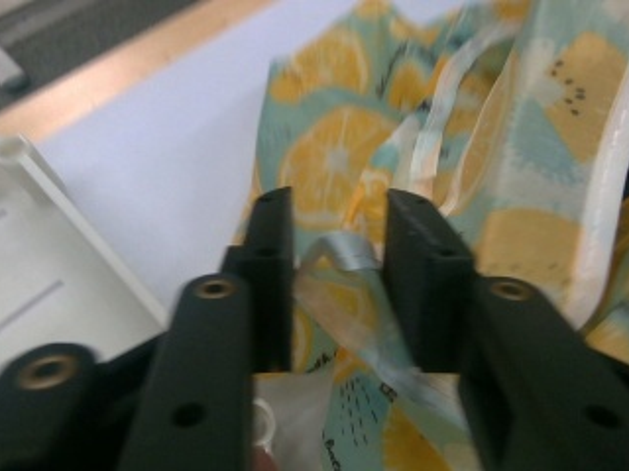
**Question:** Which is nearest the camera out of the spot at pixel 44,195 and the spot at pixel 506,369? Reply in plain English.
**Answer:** Depth-wise, of the spot at pixel 44,195 and the spot at pixel 506,369, the nearer is the spot at pixel 506,369.

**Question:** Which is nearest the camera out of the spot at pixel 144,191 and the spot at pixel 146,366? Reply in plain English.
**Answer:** Depth-wise, of the spot at pixel 144,191 and the spot at pixel 146,366, the nearer is the spot at pixel 146,366.

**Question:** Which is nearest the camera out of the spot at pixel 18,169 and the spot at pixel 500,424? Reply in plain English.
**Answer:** Depth-wise, of the spot at pixel 18,169 and the spot at pixel 500,424, the nearer is the spot at pixel 500,424.

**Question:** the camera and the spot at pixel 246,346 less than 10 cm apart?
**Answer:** yes

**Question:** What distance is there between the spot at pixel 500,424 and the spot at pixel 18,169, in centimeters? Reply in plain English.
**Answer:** From the spot at pixel 500,424 to the spot at pixel 18,169 it is 21.6 cm.

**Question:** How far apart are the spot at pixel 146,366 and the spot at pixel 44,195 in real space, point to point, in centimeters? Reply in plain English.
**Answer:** Straight-line distance, the spot at pixel 146,366 to the spot at pixel 44,195: 17.9 cm.

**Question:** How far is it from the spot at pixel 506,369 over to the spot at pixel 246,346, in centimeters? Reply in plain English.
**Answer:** The direct distance between the spot at pixel 506,369 and the spot at pixel 246,346 works out to 3.8 cm.

